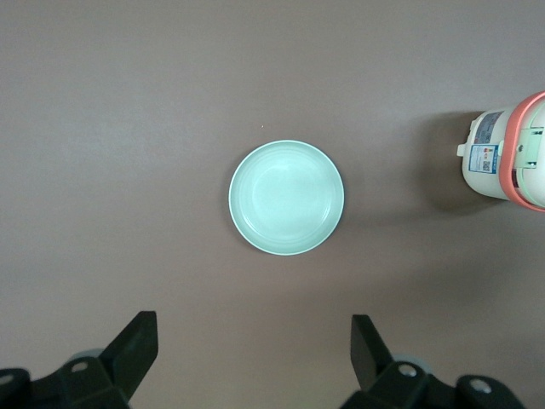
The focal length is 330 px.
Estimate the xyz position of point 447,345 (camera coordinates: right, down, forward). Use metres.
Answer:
(0.321, 0.253, 0.610)

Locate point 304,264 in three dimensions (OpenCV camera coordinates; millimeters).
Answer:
(52, 98, 580)

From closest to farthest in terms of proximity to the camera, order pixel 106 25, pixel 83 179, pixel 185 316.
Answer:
pixel 106 25 < pixel 83 179 < pixel 185 316

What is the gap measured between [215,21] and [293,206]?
0.31 meters

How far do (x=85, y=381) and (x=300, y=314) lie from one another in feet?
1.75

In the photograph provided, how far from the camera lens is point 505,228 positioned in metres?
0.57

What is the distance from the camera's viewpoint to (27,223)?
1.823ft

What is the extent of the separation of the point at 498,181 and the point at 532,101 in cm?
10.9

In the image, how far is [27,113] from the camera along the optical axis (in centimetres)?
52.3

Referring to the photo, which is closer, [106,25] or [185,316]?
[106,25]

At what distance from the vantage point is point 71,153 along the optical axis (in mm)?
536

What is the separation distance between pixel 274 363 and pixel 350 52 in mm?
552

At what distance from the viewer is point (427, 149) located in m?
0.55

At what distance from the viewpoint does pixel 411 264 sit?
1.911 ft

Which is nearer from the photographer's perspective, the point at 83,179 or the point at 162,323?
the point at 83,179

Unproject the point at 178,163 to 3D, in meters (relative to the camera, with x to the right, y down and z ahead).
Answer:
(-0.159, -0.075, 0.544)

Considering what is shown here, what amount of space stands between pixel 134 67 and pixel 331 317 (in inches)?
21.04

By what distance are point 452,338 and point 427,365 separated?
0.285 feet

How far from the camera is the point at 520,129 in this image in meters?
0.42

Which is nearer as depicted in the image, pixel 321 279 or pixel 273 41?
pixel 273 41

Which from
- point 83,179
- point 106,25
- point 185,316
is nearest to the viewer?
point 106,25

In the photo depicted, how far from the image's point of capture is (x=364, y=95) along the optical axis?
53.0 centimetres

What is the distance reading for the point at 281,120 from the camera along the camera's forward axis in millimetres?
536
